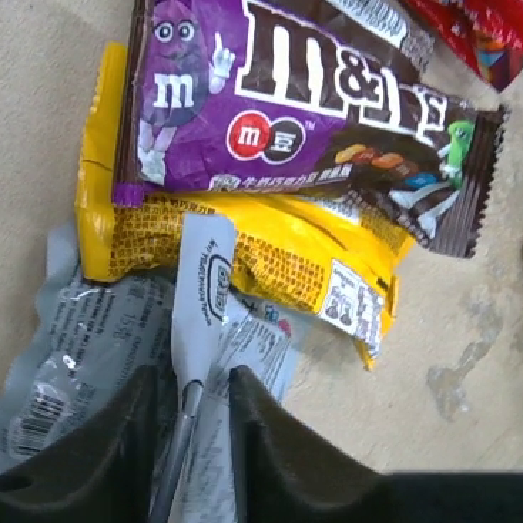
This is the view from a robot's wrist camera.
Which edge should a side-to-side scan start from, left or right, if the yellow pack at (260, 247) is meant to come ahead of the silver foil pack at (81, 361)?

right

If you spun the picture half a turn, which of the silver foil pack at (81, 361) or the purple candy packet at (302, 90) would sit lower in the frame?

the purple candy packet

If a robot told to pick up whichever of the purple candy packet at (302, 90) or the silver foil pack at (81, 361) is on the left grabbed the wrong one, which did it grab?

the purple candy packet

